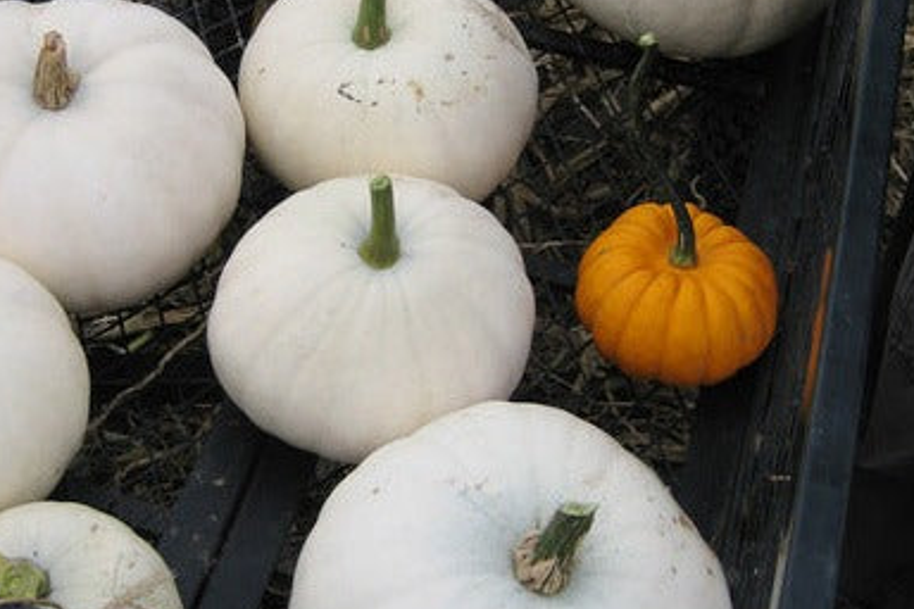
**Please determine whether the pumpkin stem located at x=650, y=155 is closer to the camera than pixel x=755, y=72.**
Yes.

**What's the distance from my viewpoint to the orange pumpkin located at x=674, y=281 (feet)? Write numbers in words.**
Five feet.

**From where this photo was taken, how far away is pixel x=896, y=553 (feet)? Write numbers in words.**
Five feet.

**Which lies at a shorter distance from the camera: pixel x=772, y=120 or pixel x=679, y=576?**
Pixel x=679, y=576.

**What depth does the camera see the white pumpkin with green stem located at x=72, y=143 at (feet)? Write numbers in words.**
Five feet.

